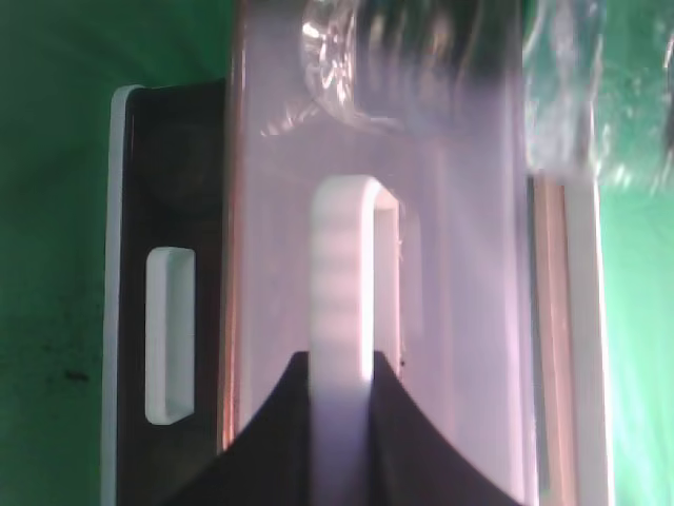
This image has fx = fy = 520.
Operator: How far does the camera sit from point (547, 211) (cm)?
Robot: 26.3 centimetres, roughly.
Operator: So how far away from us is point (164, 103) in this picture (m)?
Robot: 0.346 metres from the camera.
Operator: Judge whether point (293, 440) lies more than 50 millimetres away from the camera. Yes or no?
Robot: yes
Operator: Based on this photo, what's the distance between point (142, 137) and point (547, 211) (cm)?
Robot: approx 25.6 centimetres
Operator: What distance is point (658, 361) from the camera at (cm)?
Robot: Roughly 44.7 centimetres from the viewpoint.
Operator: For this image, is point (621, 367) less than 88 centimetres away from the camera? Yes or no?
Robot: yes
